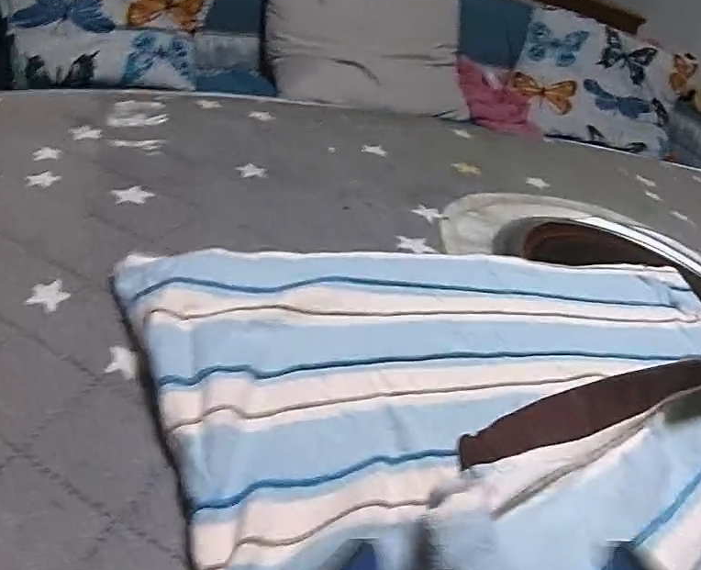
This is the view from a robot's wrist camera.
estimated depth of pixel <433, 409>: 309 millimetres
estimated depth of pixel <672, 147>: 2304 millimetres
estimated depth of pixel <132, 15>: 1630 millimetres
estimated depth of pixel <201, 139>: 551 millimetres
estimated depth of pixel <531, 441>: 234 millimetres
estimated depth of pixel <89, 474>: 246 millimetres
